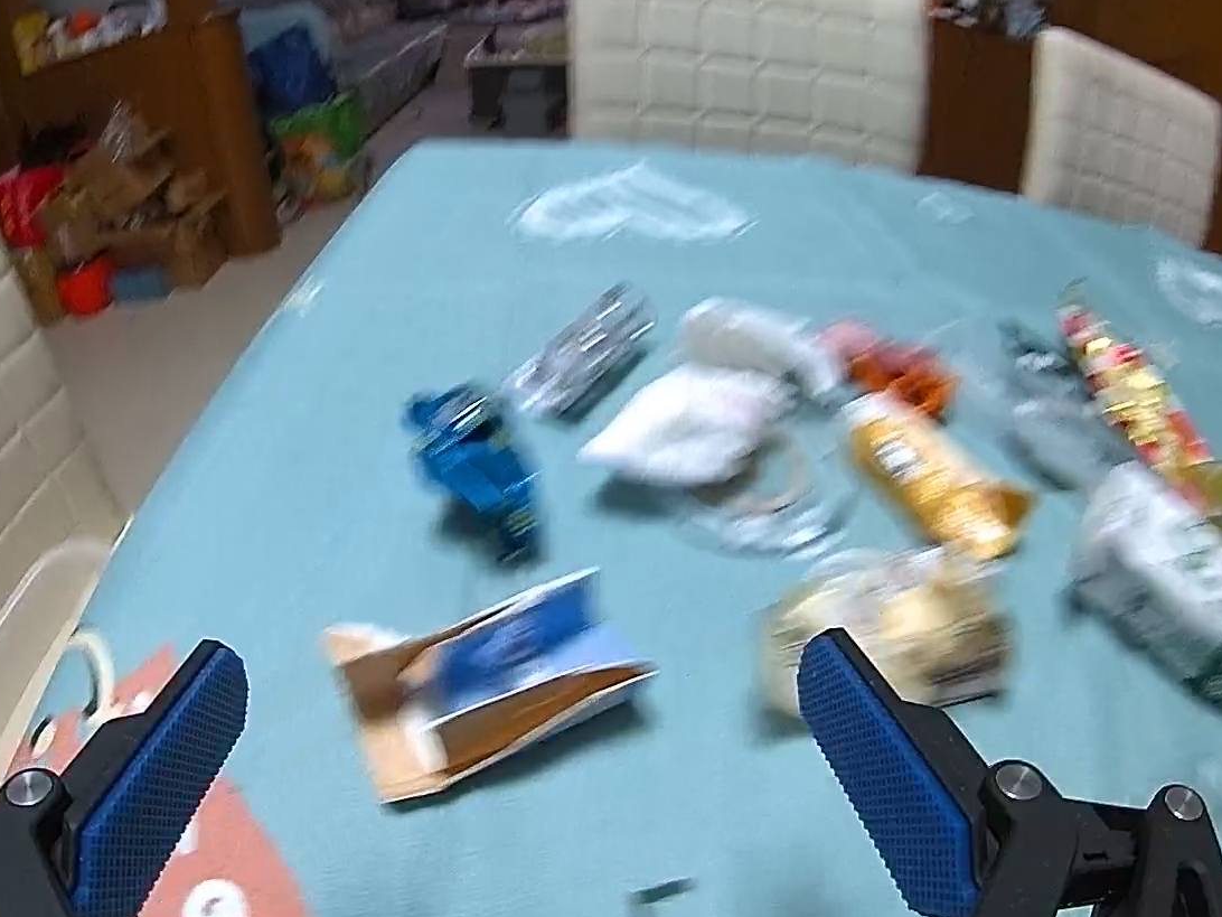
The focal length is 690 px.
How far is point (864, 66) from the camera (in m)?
0.59
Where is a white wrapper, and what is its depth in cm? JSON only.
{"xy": [688, 412], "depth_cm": 24.7}
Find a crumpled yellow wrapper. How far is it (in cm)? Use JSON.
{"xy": [890, 637], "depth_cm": 16.7}
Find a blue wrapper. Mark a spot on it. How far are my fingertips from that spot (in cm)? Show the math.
Where the fingertips would meet: pixel (520, 624), depth ≈ 13.1 cm
Blue wrapper: pixel (475, 469), depth ≈ 22.6 cm
Ahead = object depth - fingertip depth = 22.6 - 13.1 = 9.5 cm
Right of the fingertips ≈ -1.5 cm
Down from the fingertips ≈ -2.7 cm
Distance = √(ahead² + right² + down²) = √(9.5² + (-1.5)² + (-2.7)²) = 10.0 cm
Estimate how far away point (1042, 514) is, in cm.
23.9
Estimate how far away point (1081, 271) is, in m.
0.42
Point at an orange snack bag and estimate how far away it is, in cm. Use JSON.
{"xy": [930, 475], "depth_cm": 23.4}
